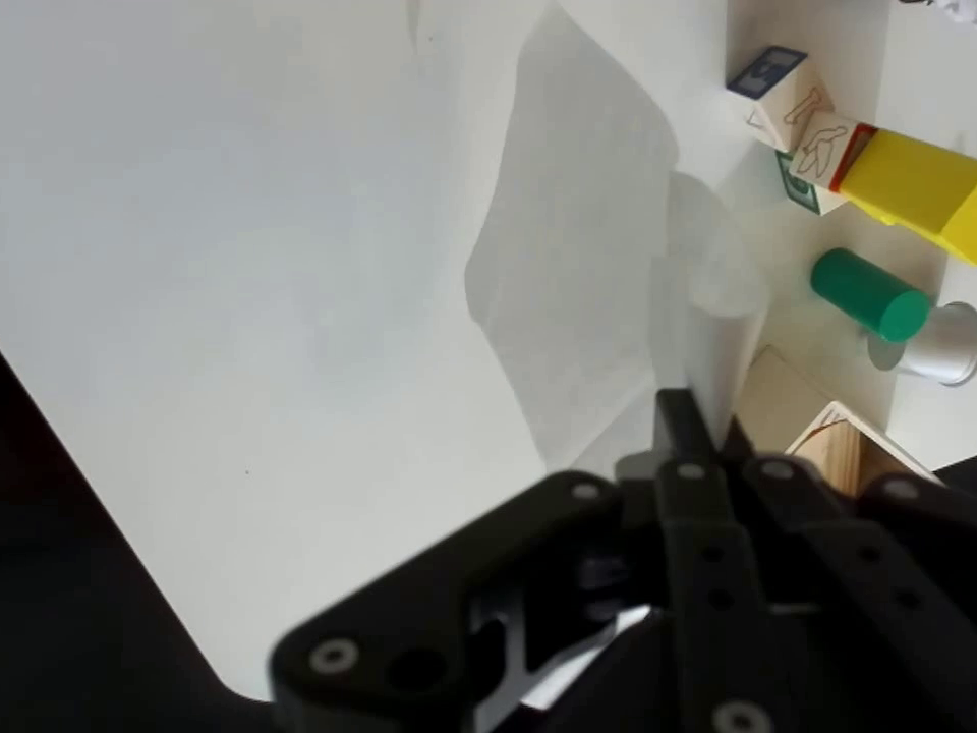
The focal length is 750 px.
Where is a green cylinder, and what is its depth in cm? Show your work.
Pixel: (861, 290)
Edge pixels: (813, 265), (921, 328)
Apparent span = √((921 − 813)² + (328 − 265)²) = 125 px
Actual span ≈ 6.5 cm
Distance from the camera = focal length × actual span ÷ apparent span = 750 × 6.5 ÷ 125 = 39.0 cm
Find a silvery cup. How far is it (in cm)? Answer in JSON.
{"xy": [950, 345], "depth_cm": 40.6}
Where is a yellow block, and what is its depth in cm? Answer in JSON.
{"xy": [923, 192], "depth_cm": 28.0}
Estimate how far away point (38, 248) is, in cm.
29.8
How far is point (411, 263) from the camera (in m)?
0.345
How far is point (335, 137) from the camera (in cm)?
30.8
